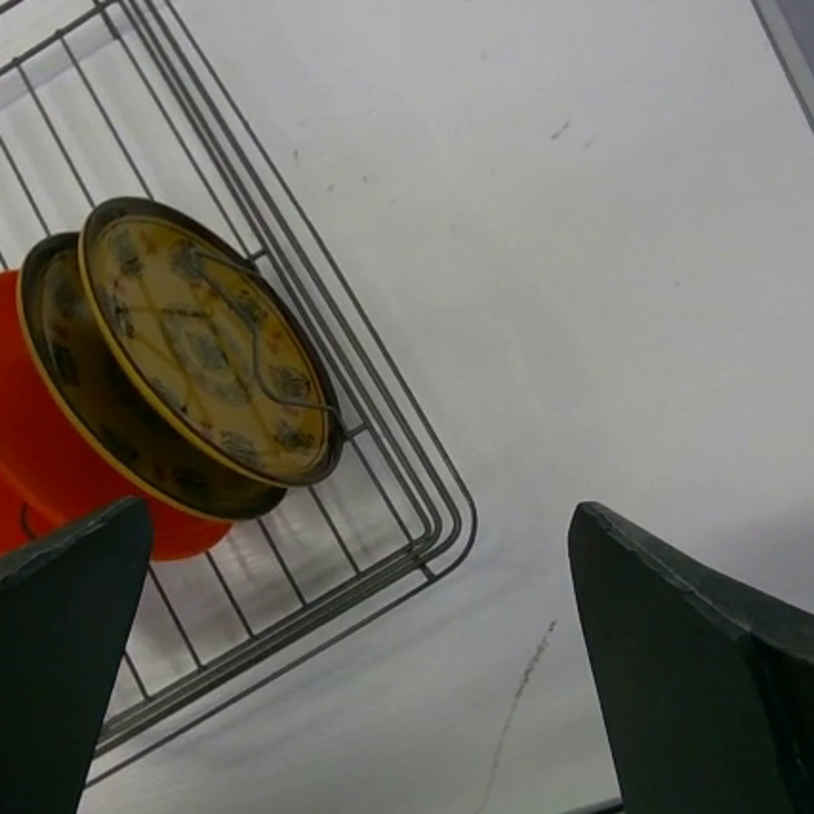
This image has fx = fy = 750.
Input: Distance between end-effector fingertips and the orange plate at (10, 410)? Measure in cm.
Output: about 19.0 centimetres
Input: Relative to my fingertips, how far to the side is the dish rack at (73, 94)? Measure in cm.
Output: left: 18.5 centimetres
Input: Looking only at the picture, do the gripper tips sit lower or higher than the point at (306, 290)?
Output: lower
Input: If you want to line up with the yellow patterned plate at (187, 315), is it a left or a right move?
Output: left
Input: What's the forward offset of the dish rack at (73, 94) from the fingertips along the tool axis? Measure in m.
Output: about 0.357 metres
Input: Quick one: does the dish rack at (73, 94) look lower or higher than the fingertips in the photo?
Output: higher
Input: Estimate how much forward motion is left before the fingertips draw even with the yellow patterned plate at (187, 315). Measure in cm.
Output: about 16.2 centimetres
